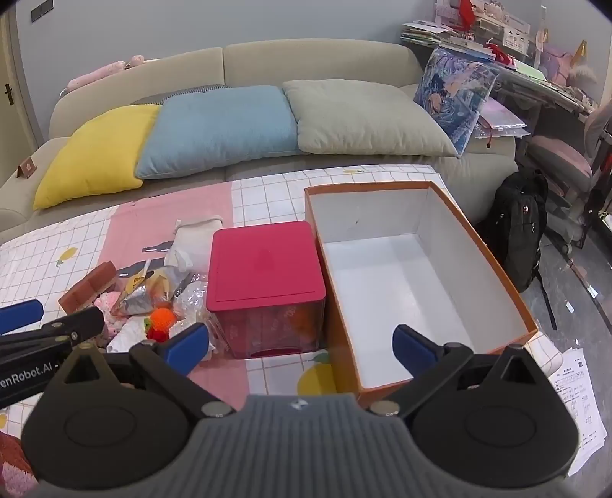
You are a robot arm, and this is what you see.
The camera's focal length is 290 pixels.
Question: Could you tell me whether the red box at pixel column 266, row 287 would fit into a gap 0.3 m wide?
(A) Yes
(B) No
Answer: A

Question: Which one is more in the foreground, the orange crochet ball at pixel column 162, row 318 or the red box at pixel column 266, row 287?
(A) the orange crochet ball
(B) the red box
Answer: B

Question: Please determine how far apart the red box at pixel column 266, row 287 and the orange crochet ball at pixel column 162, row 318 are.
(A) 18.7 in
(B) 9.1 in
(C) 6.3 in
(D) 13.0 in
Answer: C

